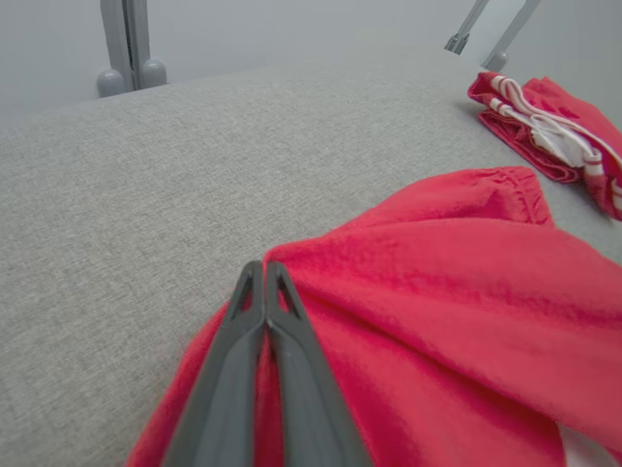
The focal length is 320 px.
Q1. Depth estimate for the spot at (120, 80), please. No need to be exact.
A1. 46cm

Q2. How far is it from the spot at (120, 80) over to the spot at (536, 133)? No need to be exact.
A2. 53cm

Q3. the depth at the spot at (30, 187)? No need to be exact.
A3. 15cm

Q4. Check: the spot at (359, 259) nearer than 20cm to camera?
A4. Yes

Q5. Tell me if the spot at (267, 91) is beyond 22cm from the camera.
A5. Yes

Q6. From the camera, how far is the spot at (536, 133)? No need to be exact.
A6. 30cm

